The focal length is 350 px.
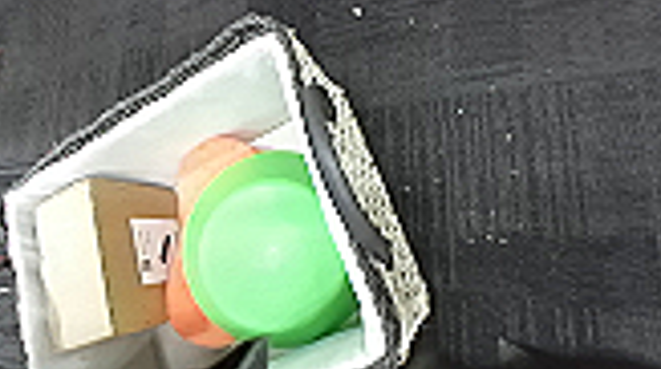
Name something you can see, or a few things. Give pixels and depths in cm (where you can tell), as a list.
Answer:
- basket [391,257]
- green cup [261,249]: 30.0 cm
- small cardboard box [103,257]: 36.0 cm

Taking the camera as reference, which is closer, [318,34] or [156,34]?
[318,34]

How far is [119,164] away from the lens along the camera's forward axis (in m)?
0.39

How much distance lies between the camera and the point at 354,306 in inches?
12.99

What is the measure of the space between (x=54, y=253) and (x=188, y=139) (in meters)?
0.19

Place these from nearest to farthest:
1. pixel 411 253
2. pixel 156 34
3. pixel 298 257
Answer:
pixel 298 257, pixel 411 253, pixel 156 34

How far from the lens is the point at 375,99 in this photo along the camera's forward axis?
0.43 m

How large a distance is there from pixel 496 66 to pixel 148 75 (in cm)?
51.9

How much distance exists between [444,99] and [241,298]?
29.7cm

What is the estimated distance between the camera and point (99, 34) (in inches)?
24.94

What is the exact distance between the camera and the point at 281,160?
35.3cm

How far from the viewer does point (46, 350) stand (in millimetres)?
358

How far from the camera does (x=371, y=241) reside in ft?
0.76

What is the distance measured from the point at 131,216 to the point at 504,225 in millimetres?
414

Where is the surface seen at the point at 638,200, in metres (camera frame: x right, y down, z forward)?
(0.279, 0.015, 0.324)

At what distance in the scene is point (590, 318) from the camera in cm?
32.7

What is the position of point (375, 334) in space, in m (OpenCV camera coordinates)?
(0.028, 0.094, 0.221)

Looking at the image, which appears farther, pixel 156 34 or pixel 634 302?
pixel 156 34
